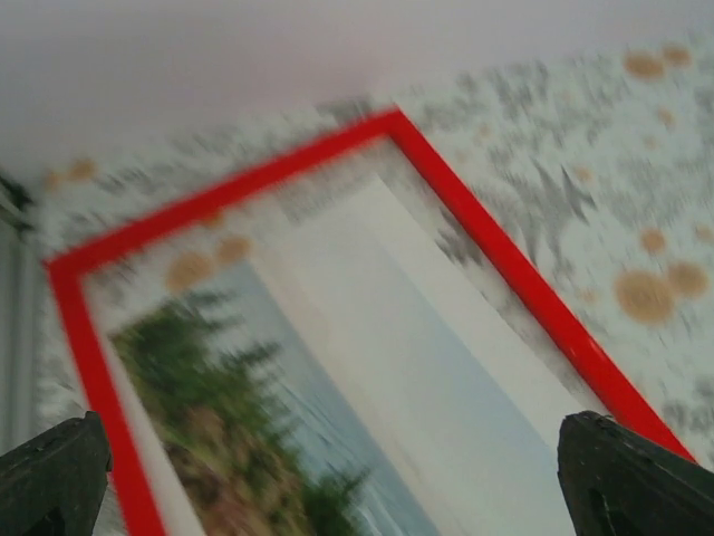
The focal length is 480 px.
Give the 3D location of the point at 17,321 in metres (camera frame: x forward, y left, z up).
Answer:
(0.375, 0.280, -0.044)

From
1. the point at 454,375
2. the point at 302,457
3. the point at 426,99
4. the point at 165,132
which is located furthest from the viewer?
the point at 426,99

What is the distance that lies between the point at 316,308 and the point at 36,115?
291 mm

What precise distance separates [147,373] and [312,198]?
0.650 ft

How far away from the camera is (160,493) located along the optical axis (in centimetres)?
31.6

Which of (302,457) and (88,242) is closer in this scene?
(302,457)

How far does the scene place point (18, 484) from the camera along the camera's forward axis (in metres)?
0.066

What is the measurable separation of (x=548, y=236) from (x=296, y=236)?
0.212m

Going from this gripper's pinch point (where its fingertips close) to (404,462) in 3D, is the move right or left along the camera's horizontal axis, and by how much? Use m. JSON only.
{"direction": "right", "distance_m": 0.037}

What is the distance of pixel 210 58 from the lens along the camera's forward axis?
39.5cm

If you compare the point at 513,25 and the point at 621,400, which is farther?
the point at 513,25

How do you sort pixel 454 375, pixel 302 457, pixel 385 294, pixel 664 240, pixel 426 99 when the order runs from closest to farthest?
pixel 302 457
pixel 454 375
pixel 385 294
pixel 664 240
pixel 426 99

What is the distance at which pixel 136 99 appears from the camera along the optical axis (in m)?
0.408

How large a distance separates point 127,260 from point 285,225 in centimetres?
13.6

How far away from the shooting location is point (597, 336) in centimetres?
37.9

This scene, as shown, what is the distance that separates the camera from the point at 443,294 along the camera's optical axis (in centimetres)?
38.9

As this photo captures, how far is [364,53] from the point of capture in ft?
1.435

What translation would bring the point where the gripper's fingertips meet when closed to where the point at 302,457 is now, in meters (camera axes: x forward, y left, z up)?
(0.236, 0.032, -0.096)

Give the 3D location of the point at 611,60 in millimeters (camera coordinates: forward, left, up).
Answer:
(515, -262, 214)

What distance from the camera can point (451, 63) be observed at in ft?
1.573

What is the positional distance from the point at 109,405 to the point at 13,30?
0.910 ft

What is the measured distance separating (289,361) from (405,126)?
0.245m

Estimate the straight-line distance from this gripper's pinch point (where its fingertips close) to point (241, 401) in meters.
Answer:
0.270

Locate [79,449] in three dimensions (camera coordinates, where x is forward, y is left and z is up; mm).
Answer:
(82, 50, -32)

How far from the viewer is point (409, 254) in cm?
40.5

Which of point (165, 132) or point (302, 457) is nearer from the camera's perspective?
point (302, 457)

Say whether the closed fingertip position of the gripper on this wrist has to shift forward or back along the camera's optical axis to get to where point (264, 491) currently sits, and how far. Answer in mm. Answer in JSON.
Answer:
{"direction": "forward", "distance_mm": 224}
